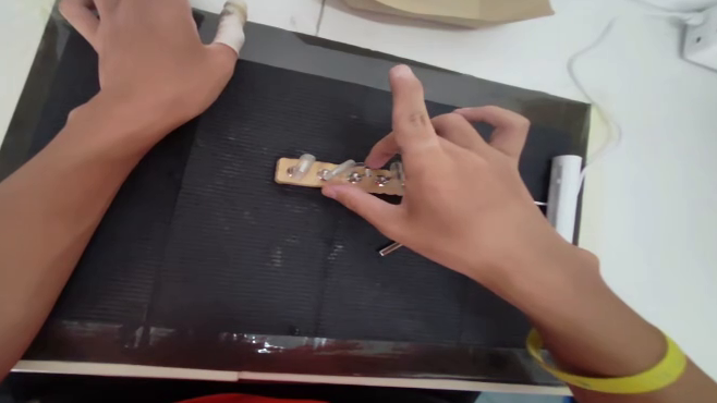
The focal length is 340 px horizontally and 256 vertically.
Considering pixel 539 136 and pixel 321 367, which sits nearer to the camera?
pixel 321 367

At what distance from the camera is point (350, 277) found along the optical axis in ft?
0.831

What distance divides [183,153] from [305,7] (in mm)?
183

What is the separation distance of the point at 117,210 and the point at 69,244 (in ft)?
0.140

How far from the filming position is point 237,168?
225 mm

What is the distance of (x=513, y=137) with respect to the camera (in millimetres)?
215

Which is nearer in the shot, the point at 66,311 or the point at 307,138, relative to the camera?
the point at 66,311

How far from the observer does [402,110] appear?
0.630 ft

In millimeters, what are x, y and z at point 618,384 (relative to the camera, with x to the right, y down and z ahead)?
(126, 123, 207)

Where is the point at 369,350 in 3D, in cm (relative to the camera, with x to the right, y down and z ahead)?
(0.6, 14.4, 25.4)

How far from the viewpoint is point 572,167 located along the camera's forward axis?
0.332m

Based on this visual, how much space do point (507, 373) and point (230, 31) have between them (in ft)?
1.283

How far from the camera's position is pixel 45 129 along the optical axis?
17.4 cm

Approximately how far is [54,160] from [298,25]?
22.1 centimetres

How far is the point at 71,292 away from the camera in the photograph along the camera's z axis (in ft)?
0.557

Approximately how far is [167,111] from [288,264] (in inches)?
5.97

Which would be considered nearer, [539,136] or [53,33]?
[53,33]

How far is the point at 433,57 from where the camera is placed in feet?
1.002

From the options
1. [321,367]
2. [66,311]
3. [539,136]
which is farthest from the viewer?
[539,136]

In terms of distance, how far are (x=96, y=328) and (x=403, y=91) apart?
0.255 meters

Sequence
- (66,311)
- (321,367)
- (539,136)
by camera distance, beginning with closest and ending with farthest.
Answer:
(66,311) < (321,367) < (539,136)

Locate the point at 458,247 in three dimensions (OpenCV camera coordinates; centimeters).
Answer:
(5.0, 3.2, 19.7)

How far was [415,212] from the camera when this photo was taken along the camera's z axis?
0.201 metres
